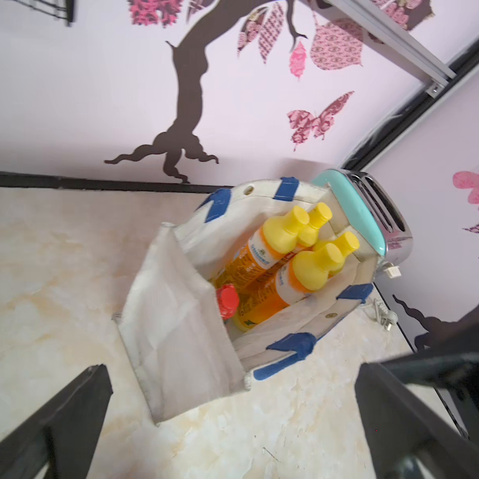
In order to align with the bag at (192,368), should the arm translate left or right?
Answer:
Left.
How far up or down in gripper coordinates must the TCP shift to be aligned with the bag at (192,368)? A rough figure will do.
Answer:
Down by 15 cm.
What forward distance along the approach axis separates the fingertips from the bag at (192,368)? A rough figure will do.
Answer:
12 cm.
